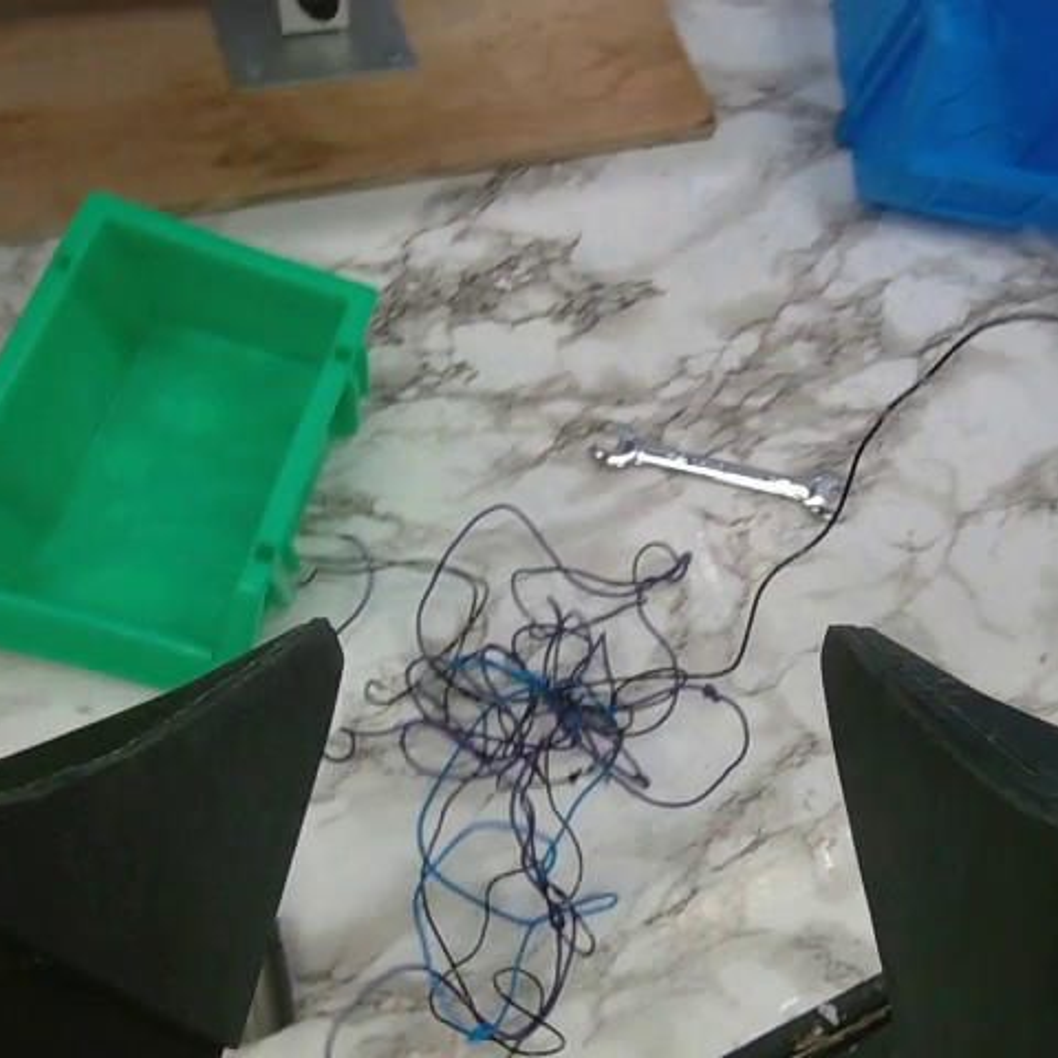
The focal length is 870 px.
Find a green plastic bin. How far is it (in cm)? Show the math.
Location: (115, 494)
Opposite edges: (66, 660), (215, 236)
Apparent span = √((215 − 66)² + (660 − 236)²) = 449 px
Physical span ≈ 18.0 cm
Depth = focal length × physical span ÷ apparent span = 870 × 18.0 ÷ 449 = 34.9 cm
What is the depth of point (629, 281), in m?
0.49
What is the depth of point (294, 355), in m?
0.42
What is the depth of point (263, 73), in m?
0.45
